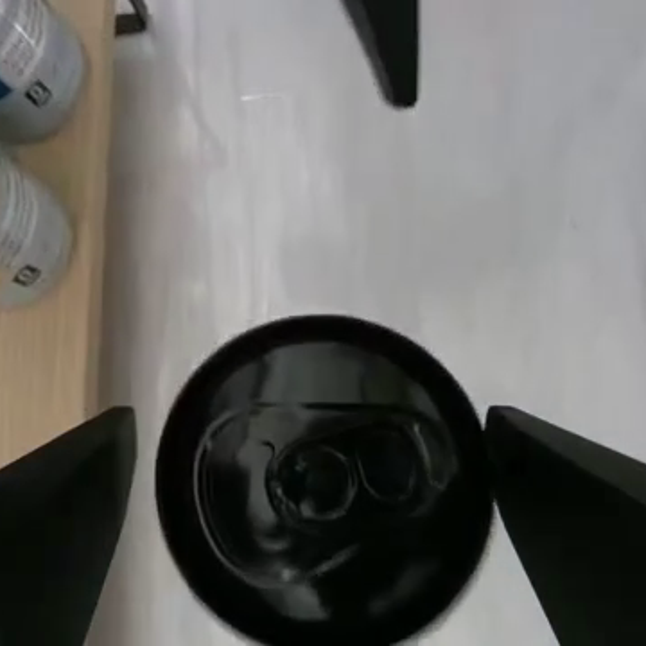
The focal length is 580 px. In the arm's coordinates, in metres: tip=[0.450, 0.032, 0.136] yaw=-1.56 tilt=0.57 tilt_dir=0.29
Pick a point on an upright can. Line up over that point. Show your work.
Upright can: pixel (322, 478)
Where the gripper would land: (304, 429)
Error right in the image ≈ 0.005 m
Error up in the image ≈ -0.008 m
Image right, in the arm's axes = (cos(yaw), sin(yaw)) = (cos(-1.56), sin(-1.56)) = (0.011, -1.000)
Image up, in the arm's axes = (-sin(yaw), cos(yaw)) = (1.000, 0.011)
Move = error right × image right + error up × image up = 0.005 × (0.011, -1.000) + (-0.008) × (1.000, 0.011) = (-0.008, -0.005) m
Target = tip + move = (0.450, 0.032) + (-0.008, -0.005) = (0.442, 0.027) m
Distance to move = √((-0.008)² + (-0.005)²) = 0.009 m
Lined up before the move (within 0.02 m)? 0.009 < 0.02, so yes
